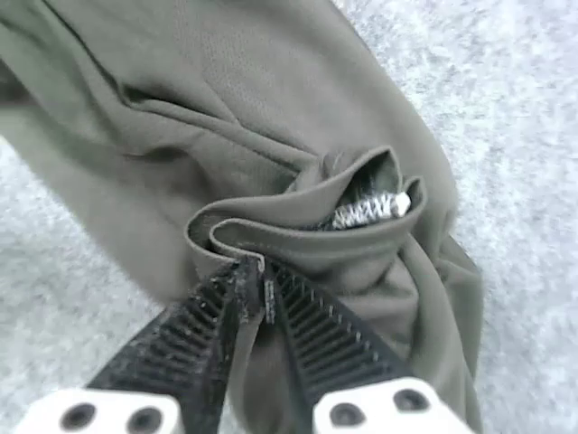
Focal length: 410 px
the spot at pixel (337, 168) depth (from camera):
14.7 centimetres
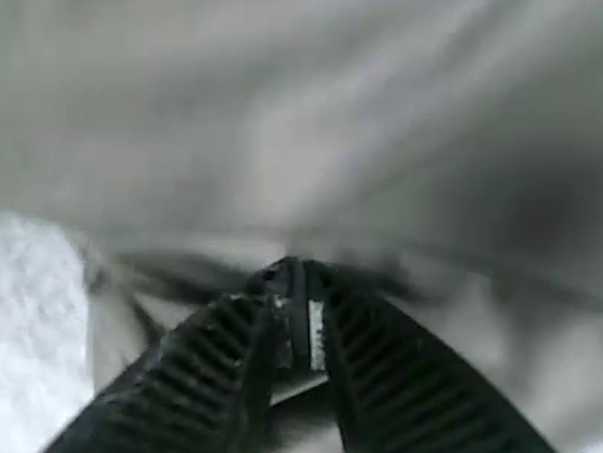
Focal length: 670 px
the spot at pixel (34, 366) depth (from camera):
16.6 centimetres
